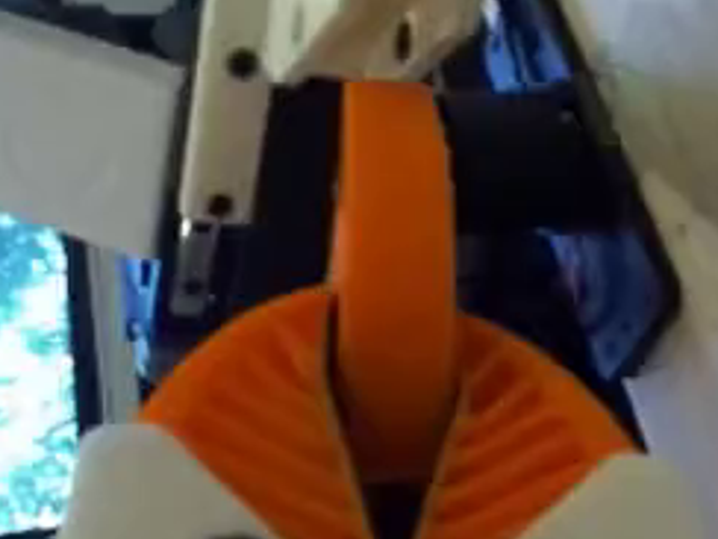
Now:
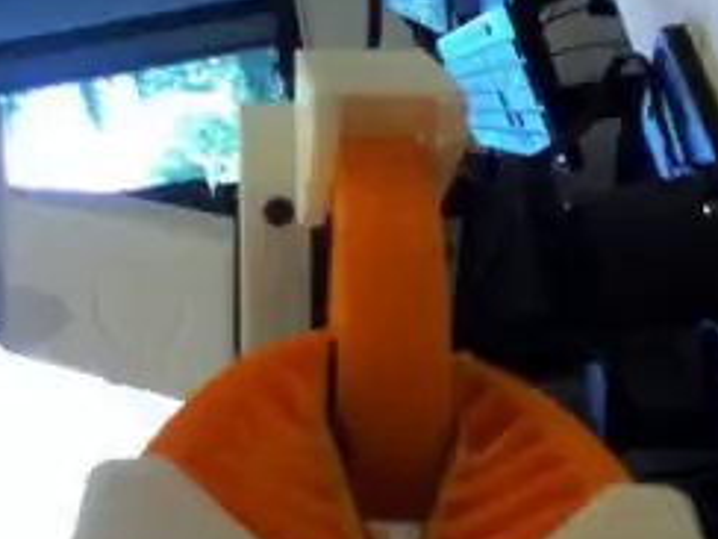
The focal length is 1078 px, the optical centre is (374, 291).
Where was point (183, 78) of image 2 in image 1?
out of view
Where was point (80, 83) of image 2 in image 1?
out of view
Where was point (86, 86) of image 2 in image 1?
out of view
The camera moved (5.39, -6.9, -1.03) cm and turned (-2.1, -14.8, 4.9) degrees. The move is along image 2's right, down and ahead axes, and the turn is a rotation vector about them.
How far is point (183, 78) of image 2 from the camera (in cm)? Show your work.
Match in image 1: out of view, so can't triangulate
Depth by eye ≈ 250.8 cm
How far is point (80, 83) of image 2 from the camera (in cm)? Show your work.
Match in image 1: out of view, so can't triangulate
Depth by eye ≈ 249.0 cm
